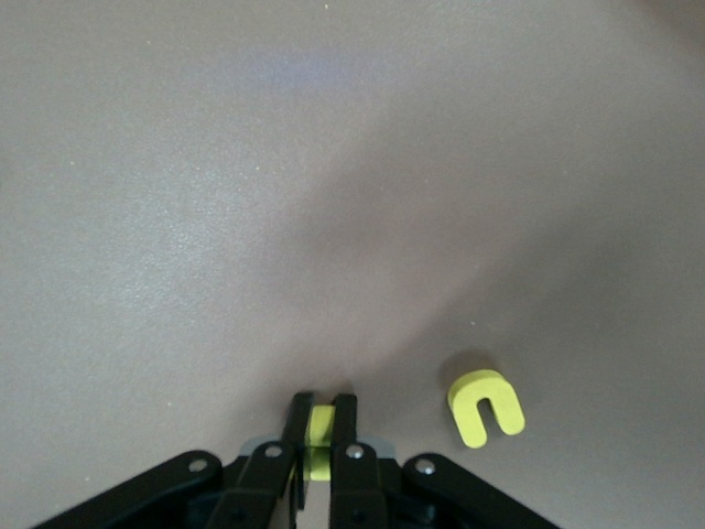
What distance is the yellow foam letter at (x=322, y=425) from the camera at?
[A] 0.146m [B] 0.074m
[A]
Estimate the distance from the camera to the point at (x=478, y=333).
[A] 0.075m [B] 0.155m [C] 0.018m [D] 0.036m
[B]
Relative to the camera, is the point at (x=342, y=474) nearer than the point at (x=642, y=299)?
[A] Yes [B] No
[A]
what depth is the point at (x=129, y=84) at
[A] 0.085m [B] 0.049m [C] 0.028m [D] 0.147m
[D]
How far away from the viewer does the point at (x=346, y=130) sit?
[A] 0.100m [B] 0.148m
[B]
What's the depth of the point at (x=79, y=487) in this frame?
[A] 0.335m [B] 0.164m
[B]
